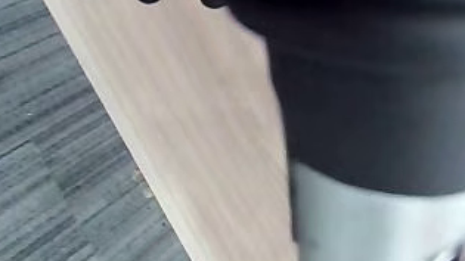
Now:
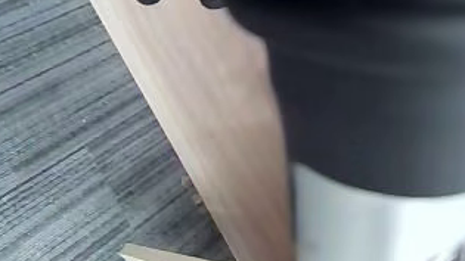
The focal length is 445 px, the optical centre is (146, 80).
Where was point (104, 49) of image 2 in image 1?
[52, 41]
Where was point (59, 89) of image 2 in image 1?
[3, 81]
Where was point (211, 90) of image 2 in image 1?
[162, 83]
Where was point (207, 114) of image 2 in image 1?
[157, 107]
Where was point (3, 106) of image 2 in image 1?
out of view
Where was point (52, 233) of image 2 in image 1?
out of view
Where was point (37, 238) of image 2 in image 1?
out of view
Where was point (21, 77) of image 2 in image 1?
out of view
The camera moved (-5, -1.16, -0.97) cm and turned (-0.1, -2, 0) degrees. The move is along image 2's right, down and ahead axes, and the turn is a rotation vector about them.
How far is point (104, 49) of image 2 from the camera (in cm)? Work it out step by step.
Match in image 1: (52, 41)
Lens distortion: small
Without the rotation = (52, 41) rotated by (0.1, 2, 0) degrees = (68, 40)
Parallax in x = 68 - 104 = -36 px
Pixels from centre = 68 - 146 = -78 px
Depth = (focal length * move right - pixels from centre * move ahead) / parallax = (445 * (-5) - (-78) * (-0.97)) / (-36) = (-2225 - 75.66) / (-36) = -2300.66 / (-36) = 63.9 cm
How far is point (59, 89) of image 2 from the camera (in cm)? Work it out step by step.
Match in image 1: (3, 81)
Lens distortion: small
Without the rotation = (3, 81) rotated by (0.1, 2, 0) degrees = (20, 80)
Parallax in x = 20 - 59 = -39 px
Pixels from centre = 20 - 146 = -126 px
Depth = (focal length * move right - pixels from centre * move ahead) / parallax = (445 * (-5) - (-126) * (-0.97)) / (-39) = (-2225 - 122.22) / (-39) = -2347.22 / (-39) = 60.2 cm
